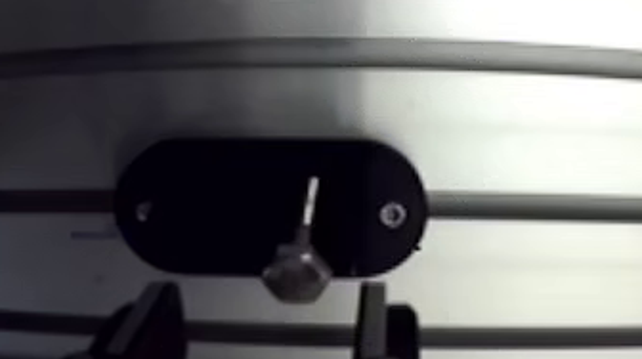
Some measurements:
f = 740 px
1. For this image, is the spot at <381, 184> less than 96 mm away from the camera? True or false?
False.
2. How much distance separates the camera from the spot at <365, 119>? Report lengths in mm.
Its depth is about 234 mm.
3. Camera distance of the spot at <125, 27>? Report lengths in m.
It's about 0.232 m away.
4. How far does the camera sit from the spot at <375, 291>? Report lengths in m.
Its depth is about 0.167 m.
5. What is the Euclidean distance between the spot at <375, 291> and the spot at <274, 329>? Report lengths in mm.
They're about 106 mm apart.
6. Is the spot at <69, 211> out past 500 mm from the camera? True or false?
False.
